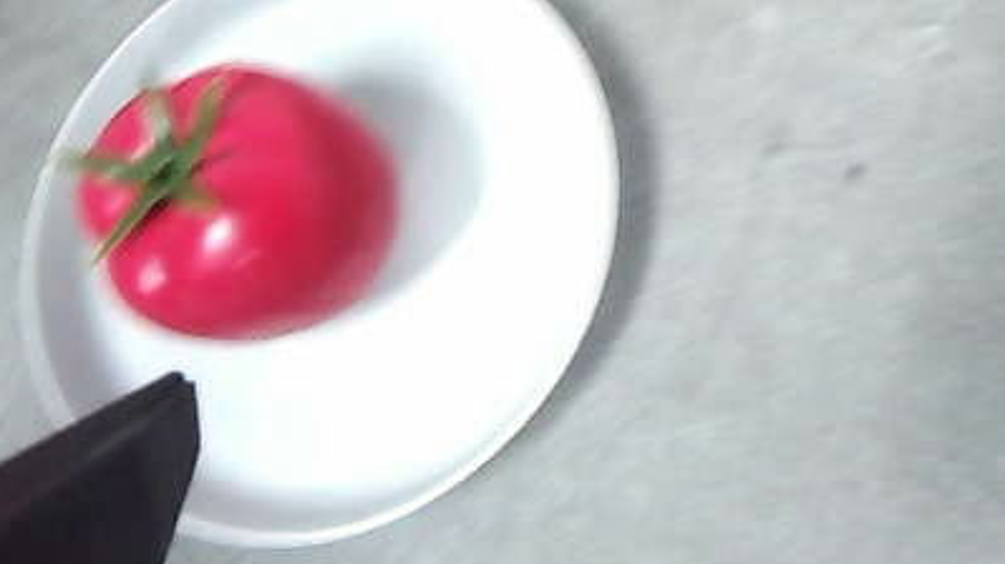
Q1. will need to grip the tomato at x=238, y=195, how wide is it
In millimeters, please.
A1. Best guess: 76 millimeters.

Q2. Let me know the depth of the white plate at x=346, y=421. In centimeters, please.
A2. It's 32.5 centimeters away.

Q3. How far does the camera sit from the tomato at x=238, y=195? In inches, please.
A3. I'd estimate 11.3 inches.

